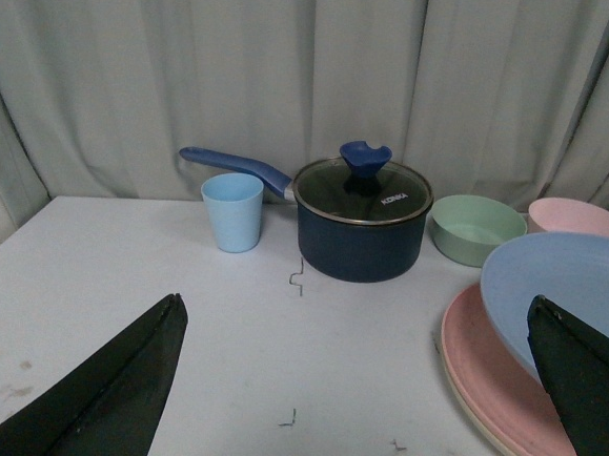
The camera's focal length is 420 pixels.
Fingertips: closer than 100 mm to the pink plate at column 476, row 361? Return a boolean. False
Estimate the straight-line distance from the gripper tips to the blue plate at column 579, row 284. Reply in plain English. Measured from the fingertips, the blue plate at column 579, row 284 is 413 mm away.
